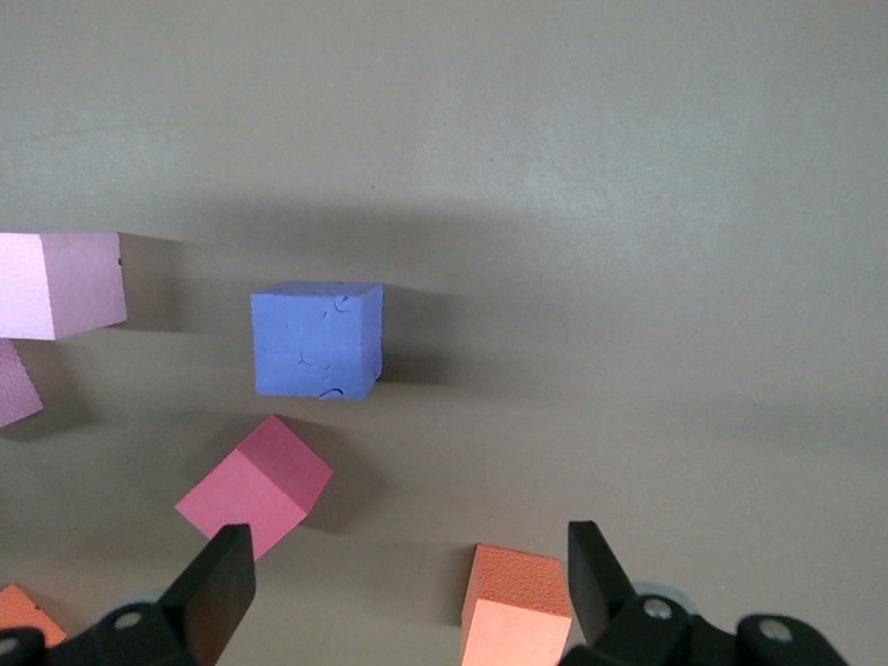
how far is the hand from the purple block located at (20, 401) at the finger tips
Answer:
35 centimetres
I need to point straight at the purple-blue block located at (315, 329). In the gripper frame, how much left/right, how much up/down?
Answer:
left 6 centimetres / up 5 centimetres
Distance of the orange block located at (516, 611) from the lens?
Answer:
33 centimetres
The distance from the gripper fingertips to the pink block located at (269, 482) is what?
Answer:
18 centimetres
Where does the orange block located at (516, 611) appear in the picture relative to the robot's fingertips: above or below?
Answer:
below
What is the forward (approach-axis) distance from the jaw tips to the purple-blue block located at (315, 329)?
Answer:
14 centimetres
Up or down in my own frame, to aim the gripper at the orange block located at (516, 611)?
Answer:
down
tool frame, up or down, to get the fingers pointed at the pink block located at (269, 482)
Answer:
down
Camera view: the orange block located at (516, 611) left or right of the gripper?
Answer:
right
